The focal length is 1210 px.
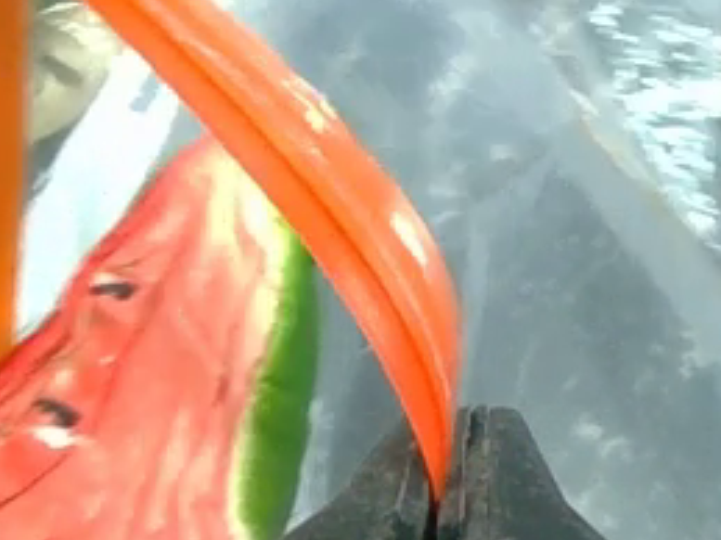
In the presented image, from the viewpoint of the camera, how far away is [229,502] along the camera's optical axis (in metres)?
0.16

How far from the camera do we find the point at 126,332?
16.5cm

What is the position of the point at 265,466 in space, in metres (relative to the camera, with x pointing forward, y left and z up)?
(0.163, 0.012, -0.026)

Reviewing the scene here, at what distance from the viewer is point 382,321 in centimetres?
12.4

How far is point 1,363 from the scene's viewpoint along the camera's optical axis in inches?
6.71

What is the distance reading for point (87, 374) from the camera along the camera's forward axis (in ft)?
0.54

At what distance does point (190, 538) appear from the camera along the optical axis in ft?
0.53

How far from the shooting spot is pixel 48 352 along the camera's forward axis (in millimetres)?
168

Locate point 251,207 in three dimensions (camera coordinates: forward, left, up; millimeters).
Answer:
(164, 14, 8)

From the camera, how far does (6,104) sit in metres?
0.17

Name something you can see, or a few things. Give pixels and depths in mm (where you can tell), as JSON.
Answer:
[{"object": "slice", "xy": [82, 446], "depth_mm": 164}, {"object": "bag", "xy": [672, 251]}]
